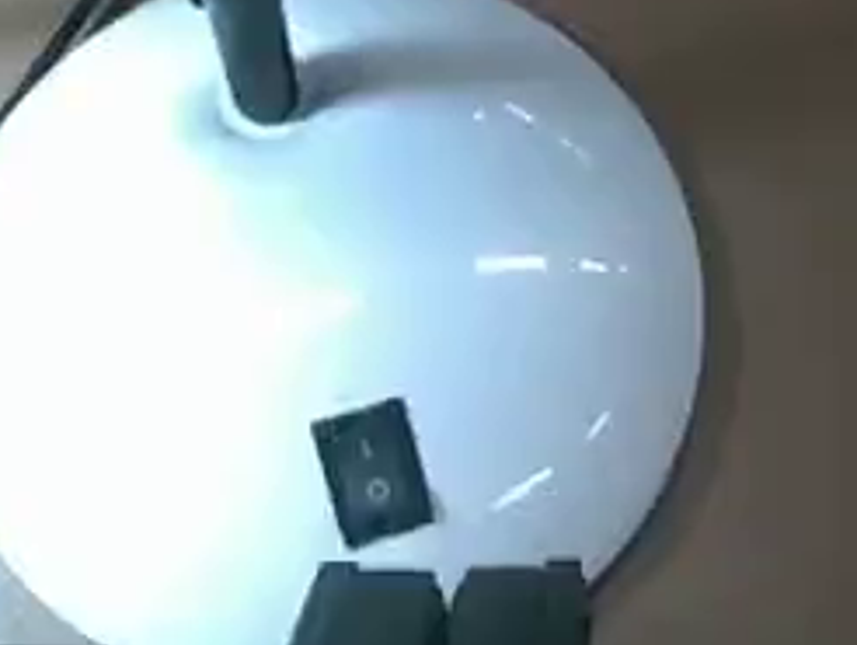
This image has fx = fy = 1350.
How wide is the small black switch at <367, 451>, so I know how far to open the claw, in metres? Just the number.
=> 0.015
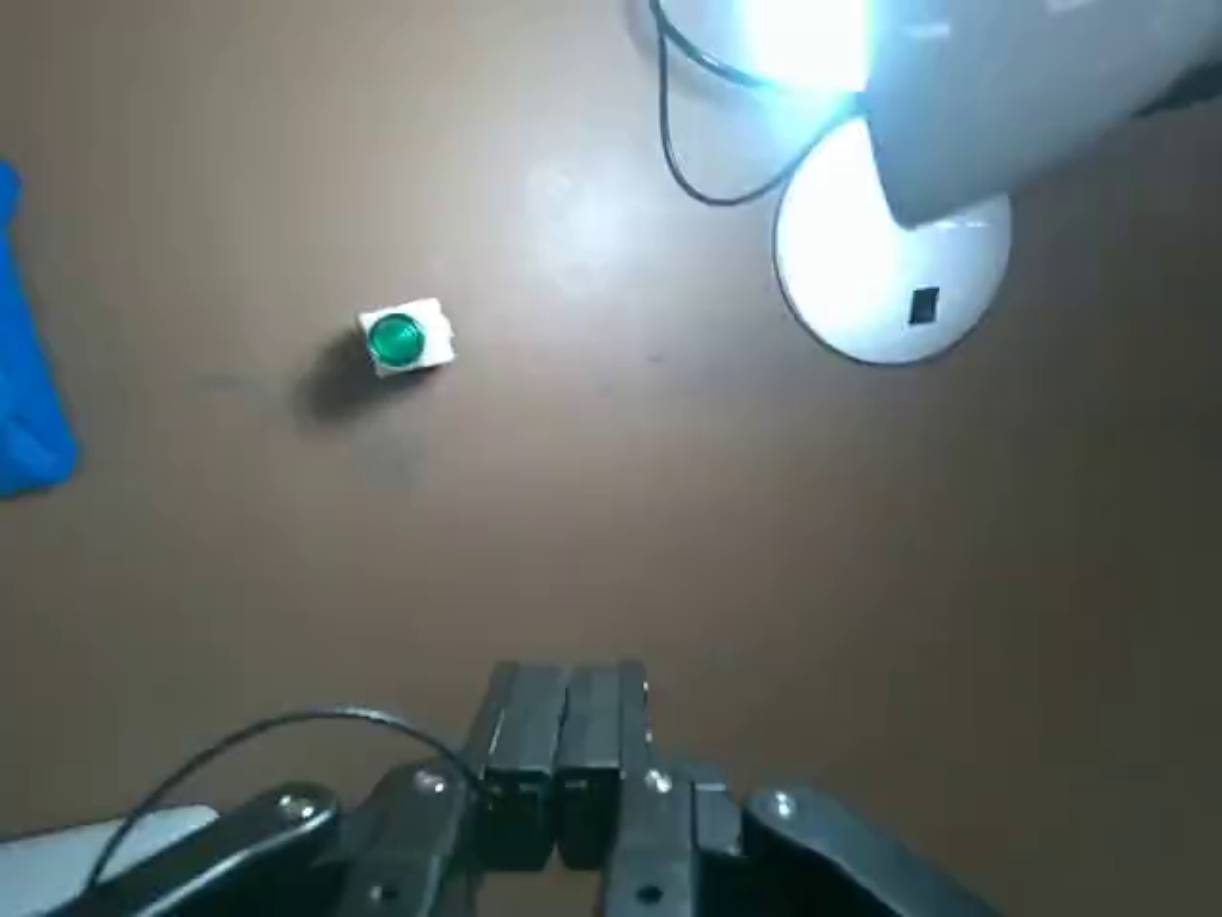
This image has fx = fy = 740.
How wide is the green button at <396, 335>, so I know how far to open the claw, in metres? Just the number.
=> 0.023
